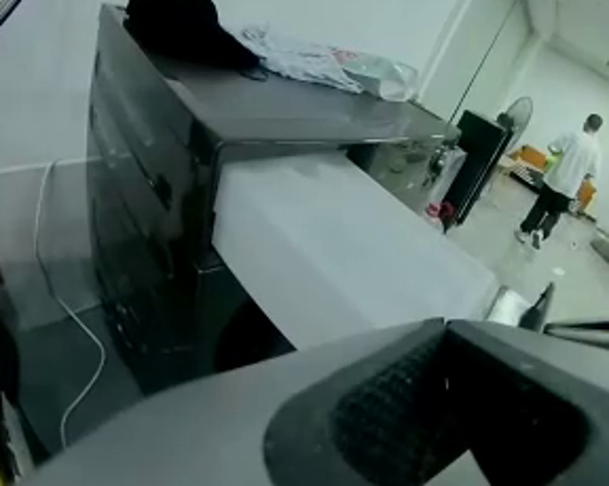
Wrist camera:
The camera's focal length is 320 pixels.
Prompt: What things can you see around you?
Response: A dark cabinet, an open drawer, a black cloth item, plastic bags, a fan, a cable and a person.

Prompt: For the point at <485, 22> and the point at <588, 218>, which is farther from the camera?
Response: the point at <588, 218>

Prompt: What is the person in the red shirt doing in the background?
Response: The shirt is white, not red; they seem to be walking.

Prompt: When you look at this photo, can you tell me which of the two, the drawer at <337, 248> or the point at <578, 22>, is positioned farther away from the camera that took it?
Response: the point at <578, 22>

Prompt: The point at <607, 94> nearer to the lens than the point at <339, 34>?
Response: no

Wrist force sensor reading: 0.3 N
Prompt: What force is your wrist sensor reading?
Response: 0.3 N

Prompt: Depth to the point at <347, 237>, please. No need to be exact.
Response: 0.3 meters

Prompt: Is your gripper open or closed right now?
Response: I can't tell for sure, as the fingertips aren't clearly visible in this view.

